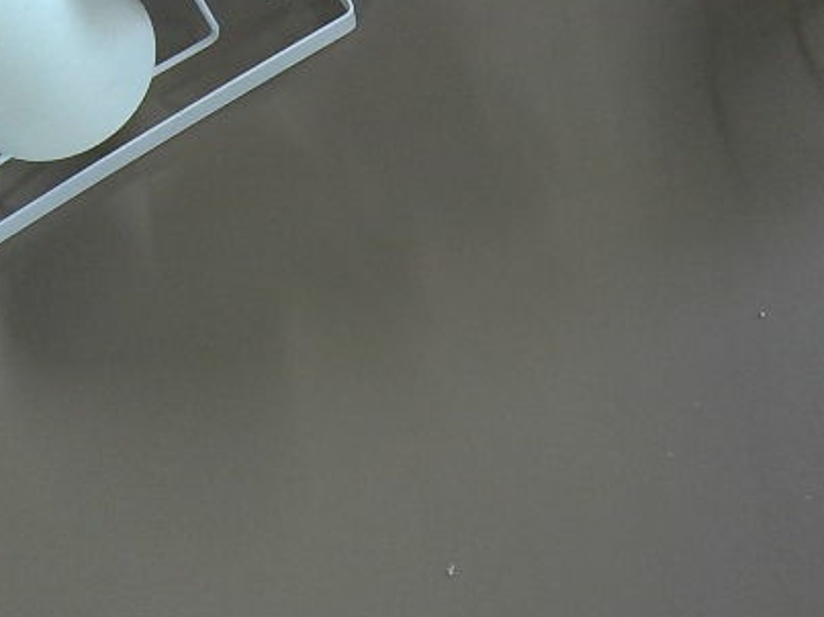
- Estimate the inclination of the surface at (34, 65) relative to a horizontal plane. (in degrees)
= 73
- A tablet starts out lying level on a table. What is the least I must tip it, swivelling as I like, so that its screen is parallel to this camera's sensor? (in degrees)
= 10
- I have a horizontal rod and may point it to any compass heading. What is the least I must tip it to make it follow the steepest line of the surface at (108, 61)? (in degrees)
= 76
